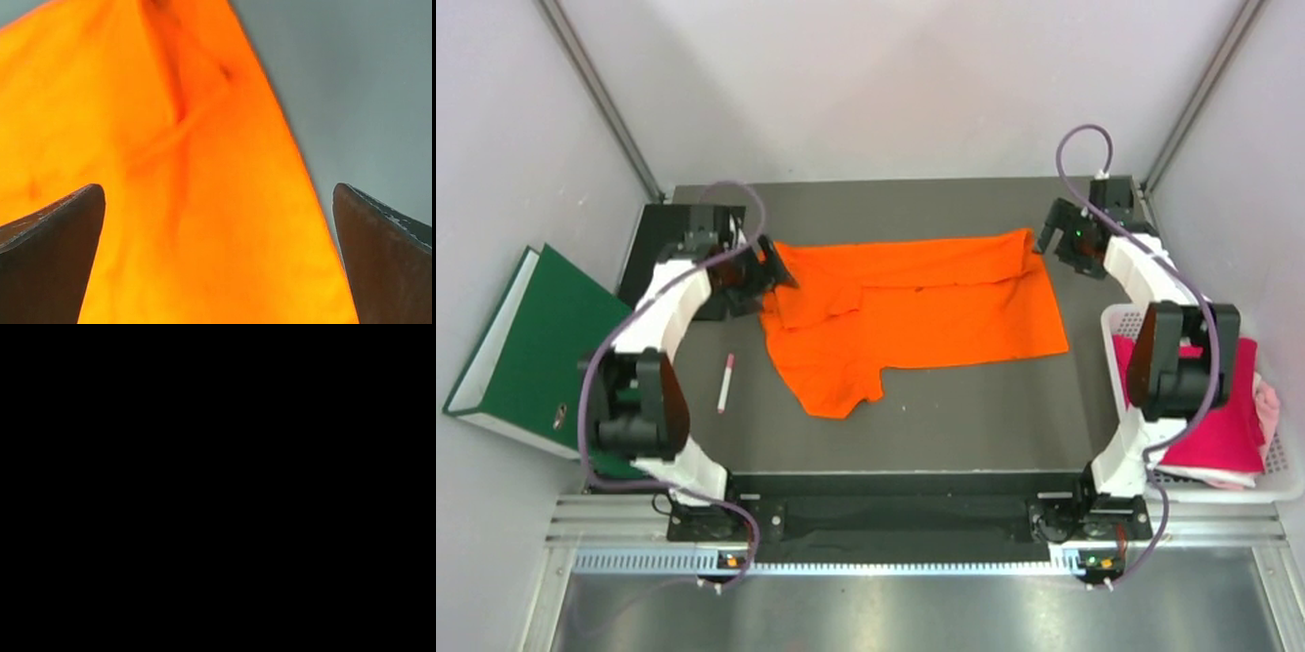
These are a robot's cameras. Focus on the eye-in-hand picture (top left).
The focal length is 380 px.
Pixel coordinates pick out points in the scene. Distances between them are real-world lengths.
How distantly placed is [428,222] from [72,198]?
0.198 m

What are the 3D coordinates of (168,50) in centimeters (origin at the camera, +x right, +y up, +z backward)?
(-3.0, 7.0, -23.7)

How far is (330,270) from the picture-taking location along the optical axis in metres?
0.248

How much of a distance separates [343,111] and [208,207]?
0.355 ft

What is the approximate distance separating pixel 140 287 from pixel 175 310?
0.032 m

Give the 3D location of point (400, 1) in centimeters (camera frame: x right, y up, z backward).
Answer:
(9.8, 8.6, -19.5)

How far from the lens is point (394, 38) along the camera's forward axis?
0.659 feet

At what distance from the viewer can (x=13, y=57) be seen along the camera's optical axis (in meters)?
0.267

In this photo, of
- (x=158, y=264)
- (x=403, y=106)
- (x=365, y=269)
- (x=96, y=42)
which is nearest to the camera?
(x=365, y=269)

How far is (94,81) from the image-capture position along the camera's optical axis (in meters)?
0.255

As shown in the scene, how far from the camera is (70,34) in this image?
9.87 inches

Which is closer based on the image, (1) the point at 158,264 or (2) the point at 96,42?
(2) the point at 96,42

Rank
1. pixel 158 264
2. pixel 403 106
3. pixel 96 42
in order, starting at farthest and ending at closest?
1. pixel 158 264
2. pixel 96 42
3. pixel 403 106

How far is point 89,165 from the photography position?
0.279m

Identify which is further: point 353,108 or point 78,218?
point 353,108

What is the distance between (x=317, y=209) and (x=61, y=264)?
167 mm

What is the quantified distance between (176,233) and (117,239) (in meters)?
0.049

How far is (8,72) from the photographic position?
0.897 ft

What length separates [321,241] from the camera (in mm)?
244

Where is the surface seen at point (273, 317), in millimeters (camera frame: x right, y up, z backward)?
(41, -108, -270)

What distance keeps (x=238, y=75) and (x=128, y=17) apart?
78 millimetres

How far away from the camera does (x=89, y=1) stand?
243mm
